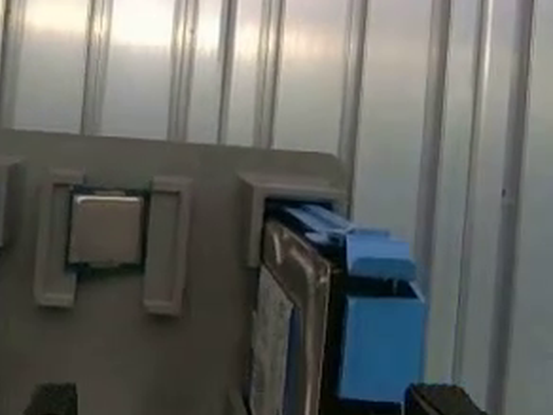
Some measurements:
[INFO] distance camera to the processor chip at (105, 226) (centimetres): 32.9
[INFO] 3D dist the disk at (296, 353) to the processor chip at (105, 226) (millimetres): 129
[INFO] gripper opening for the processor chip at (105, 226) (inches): 1.2
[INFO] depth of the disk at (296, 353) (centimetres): 22.3
